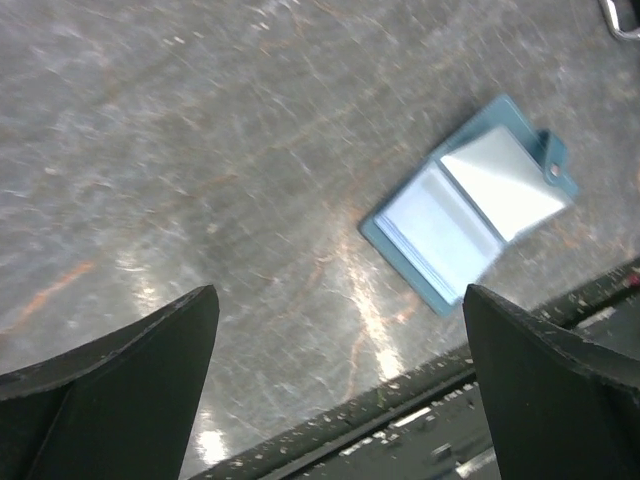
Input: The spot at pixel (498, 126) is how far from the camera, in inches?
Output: 11.8in
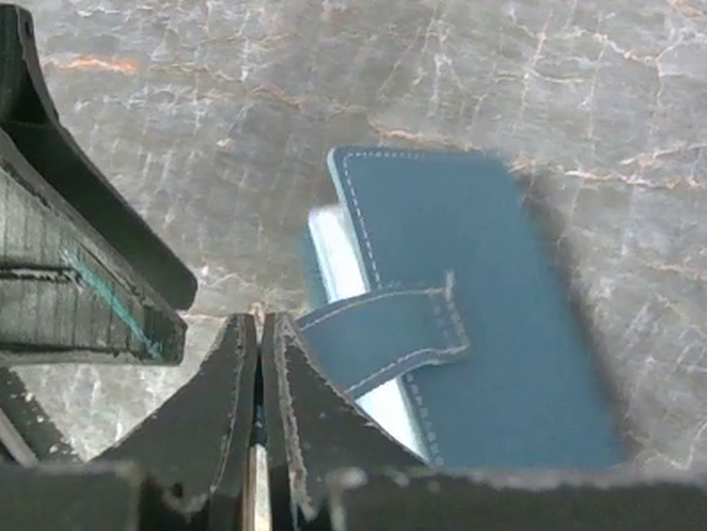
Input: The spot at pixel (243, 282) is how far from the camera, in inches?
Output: 12.8in
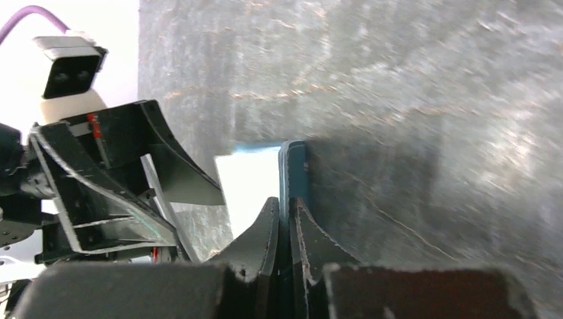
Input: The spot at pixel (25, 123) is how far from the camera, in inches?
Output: 25.3in
